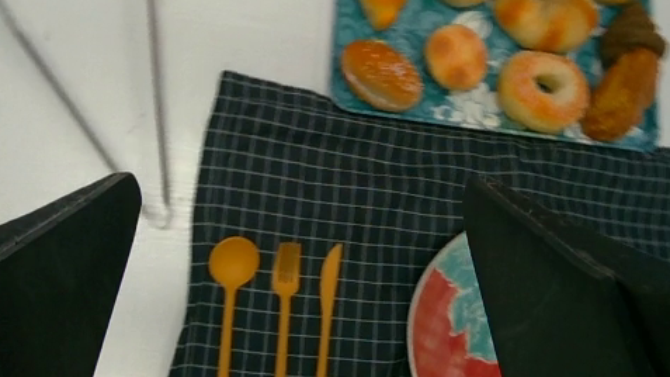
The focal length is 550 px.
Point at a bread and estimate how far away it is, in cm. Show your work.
Position in the image: (455, 56)
Edge pixels: (432, 33), (480, 81)
Size in the image = sqrt((480 - 432)^2 + (81 - 33)^2) = 68 px
Physical size: about 6.6 cm
Depth = focal length * physical size / size in the image = 550 * 6.6 / 68 = 53.4 cm
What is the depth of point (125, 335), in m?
0.455
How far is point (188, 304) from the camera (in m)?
0.470
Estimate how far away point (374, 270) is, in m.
0.509
